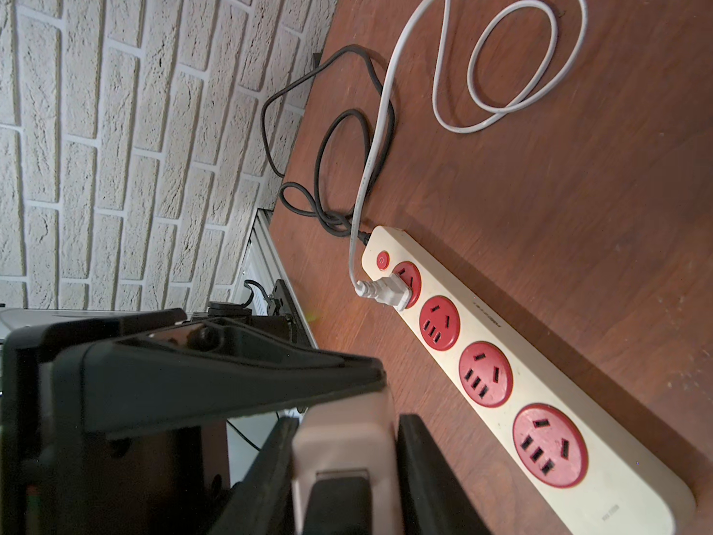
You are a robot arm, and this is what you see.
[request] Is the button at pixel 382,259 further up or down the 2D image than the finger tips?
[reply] up
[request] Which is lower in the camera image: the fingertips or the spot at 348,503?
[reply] the spot at 348,503
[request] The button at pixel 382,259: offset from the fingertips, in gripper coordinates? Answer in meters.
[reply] 0.025 meters to the right, 0.054 meters down, 0.203 meters forward
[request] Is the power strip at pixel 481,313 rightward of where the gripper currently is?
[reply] yes
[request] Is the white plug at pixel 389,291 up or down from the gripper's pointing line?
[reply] down
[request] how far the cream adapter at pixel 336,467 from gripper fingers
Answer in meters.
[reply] 0.028 meters
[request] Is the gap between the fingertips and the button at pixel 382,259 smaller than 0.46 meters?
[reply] yes
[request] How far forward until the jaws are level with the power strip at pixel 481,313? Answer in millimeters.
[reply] 118 millimeters
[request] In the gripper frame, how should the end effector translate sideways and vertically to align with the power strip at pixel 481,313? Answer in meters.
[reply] 0.086 meters to the right, 0.046 meters down
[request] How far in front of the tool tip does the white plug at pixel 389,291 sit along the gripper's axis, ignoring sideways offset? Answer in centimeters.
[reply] 15.8 centimeters
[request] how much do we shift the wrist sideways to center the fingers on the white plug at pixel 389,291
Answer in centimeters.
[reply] 2.8 centimeters to the right
